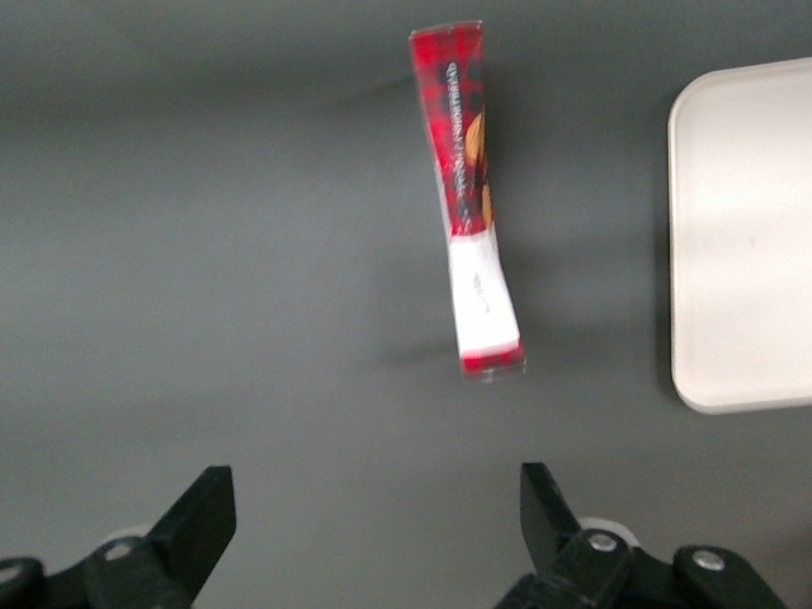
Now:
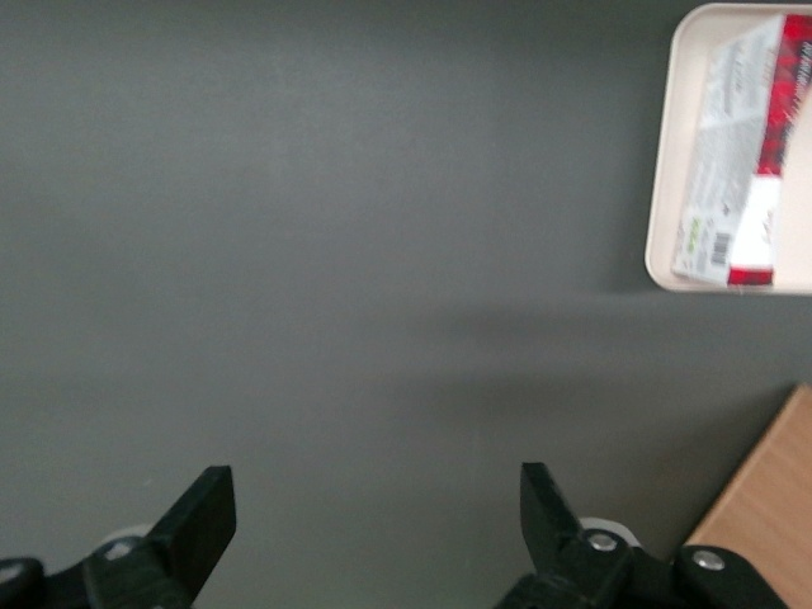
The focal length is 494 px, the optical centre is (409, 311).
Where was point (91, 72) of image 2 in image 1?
[1, 269]
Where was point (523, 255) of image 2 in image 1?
[524, 396]
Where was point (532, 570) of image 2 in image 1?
on the gripper
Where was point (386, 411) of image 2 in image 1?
[393, 582]
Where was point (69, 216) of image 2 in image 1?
[6, 421]
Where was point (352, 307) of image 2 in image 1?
[334, 477]
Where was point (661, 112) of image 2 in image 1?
[667, 209]
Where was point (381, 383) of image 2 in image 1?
[382, 553]
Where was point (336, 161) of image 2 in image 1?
[288, 323]
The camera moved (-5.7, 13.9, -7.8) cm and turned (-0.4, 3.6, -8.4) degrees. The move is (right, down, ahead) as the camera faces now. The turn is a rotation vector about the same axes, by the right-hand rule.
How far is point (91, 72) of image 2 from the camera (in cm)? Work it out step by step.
Match in image 1: (1, 269)
Lens distortion: small
Corrected for the turn = (1, 269) rotated by (0.4, -3.6, 8.4) degrees = (-43, 198)
Disparity in x = -43 - 91 = -134 px
Pixels from centre = -43 - 409 = -452 px
Depth = (focal length · move right - pixels from centre · move ahead) / disparity = (494 · (-5.7) - (-452) · (-7.8)) / (-134) = (-2815.8 - 3525.6) / (-134) = -6341.4 / (-134) = 47.3 cm
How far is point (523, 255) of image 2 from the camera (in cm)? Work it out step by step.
Match in image 1: (524, 396)
Lens distortion: small
Corrected for the turn = (524, 396) rotated by (0.4, -3.6, 8.4) degrees = (479, 405)
Disparity in y = 405 - 255 = 150 px
Pixels from centre = 405 - 311 = 94 px
Depth = (focal length · move down - pixels from centre · move ahead) / disparity = (494 · 13.9 - 94 · (-7.8)) / 150 = (6866.6 - (-733.2)) / 150 = 7599.8 / 150 = 50.7 cm
